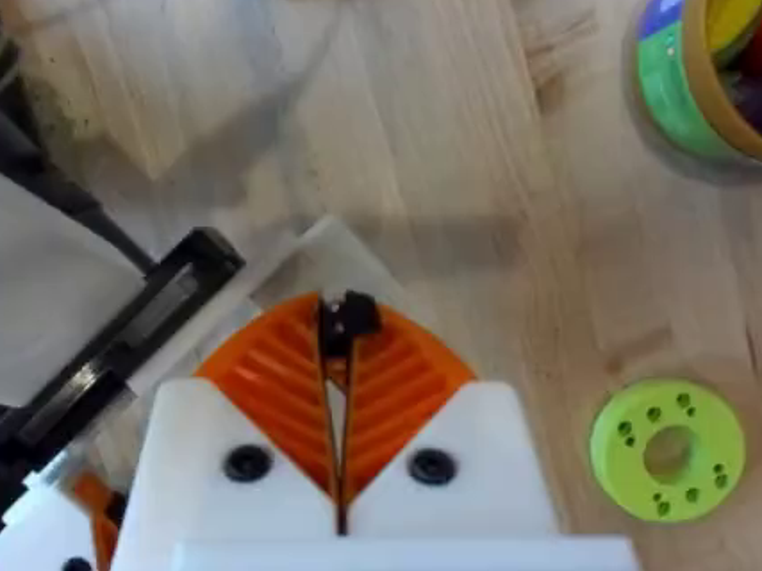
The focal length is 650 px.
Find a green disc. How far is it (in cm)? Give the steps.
Pixel: (668, 443)
Opposite edges: (591, 451), (745, 451)
Apparent size = 745 - 591 = 154 px
Actual size ≈ 9.0 cm
Depth = focal length * actual size / apparent size = 650 * 9.0 / 154 = 38.0 cm
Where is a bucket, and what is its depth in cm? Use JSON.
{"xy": [684, 95], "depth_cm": 32.5}
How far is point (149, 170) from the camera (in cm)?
39.5
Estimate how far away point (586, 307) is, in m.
0.404
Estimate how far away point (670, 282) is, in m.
0.404
